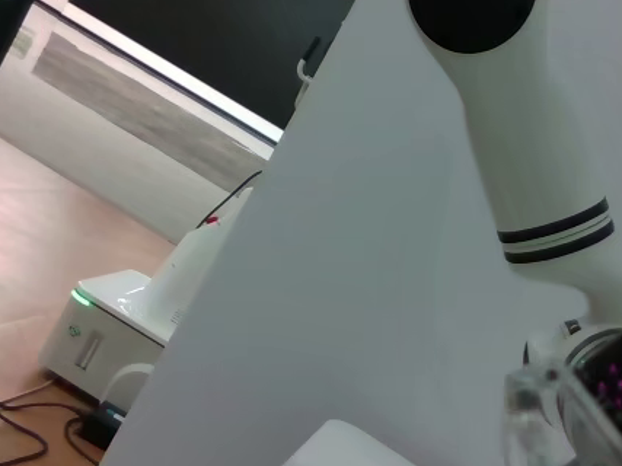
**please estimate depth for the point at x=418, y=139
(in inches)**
Its depth is about 28.2 in.

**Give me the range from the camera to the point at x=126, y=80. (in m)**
It's roughly 4.409 m from the lens.

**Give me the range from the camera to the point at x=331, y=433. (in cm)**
It's 69.1 cm away.

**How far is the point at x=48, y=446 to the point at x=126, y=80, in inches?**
Looks like 108.8 in.

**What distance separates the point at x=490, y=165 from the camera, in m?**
About 0.397 m.

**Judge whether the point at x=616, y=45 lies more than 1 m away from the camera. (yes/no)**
no

